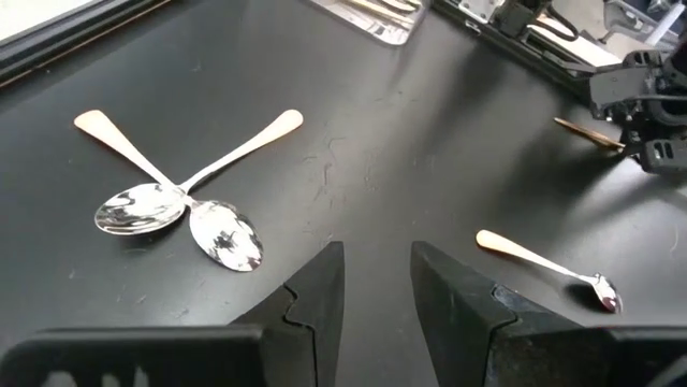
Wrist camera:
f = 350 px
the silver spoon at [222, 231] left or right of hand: Left
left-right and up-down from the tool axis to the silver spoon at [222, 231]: Left: 10.8 centimeters; down: 6.3 centimeters
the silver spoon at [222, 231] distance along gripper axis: 15.0 centimeters
